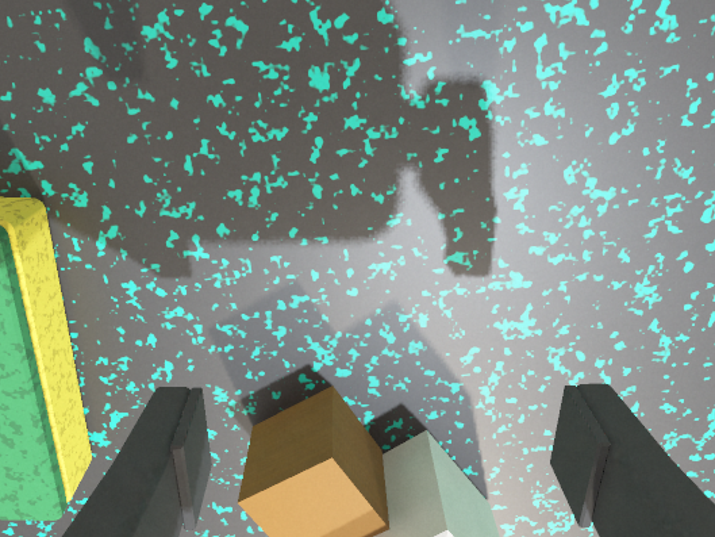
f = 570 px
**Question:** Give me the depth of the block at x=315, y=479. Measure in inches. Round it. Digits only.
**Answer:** 7

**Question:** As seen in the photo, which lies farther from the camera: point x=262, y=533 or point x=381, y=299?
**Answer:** point x=262, y=533

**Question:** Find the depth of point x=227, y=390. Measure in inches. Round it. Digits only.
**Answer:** 8

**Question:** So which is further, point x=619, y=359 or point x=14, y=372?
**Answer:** point x=619, y=359

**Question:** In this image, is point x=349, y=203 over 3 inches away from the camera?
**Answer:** Yes

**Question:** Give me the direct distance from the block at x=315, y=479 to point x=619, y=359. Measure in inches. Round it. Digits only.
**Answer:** 4

